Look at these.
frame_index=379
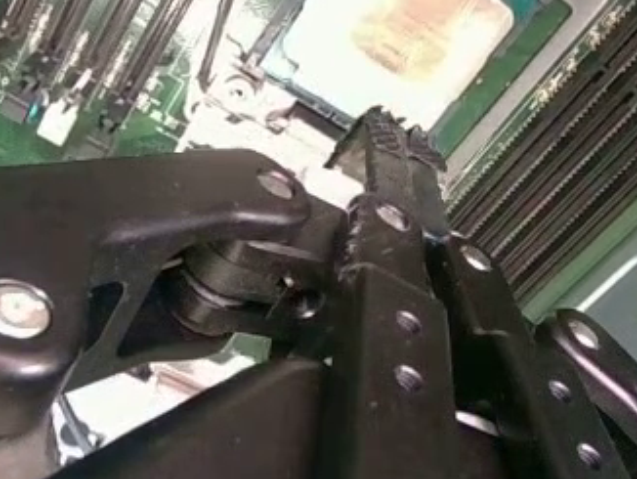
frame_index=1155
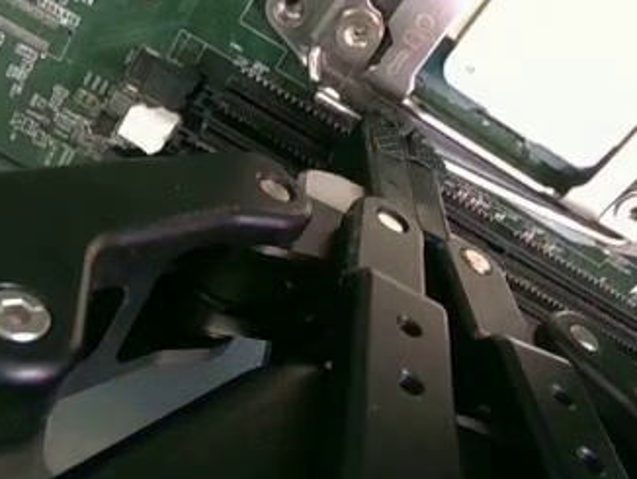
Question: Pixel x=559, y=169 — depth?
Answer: I'd say 6.2 in.

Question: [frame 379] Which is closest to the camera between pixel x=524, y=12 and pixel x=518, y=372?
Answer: Pixel x=518, y=372, by the look of it.

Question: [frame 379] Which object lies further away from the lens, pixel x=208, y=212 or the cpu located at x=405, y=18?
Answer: The cpu located at x=405, y=18 is the farther one.

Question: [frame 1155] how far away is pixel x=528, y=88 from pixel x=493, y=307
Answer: About 2.0 in, straight-line.

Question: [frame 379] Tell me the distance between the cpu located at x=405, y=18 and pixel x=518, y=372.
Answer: About 4.1 in apart.

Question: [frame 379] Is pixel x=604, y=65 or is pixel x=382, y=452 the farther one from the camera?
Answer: Pixel x=604, y=65 is further away.

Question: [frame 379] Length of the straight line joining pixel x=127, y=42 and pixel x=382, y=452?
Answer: About 5.8 in apart.

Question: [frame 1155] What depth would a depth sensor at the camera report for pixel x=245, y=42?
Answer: I'd estimate 5.9 in.

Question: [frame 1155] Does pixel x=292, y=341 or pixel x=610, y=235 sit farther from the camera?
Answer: Pixel x=610, y=235 lies farther out.

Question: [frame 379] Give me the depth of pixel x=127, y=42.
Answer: Its depth is about 7.4 in.

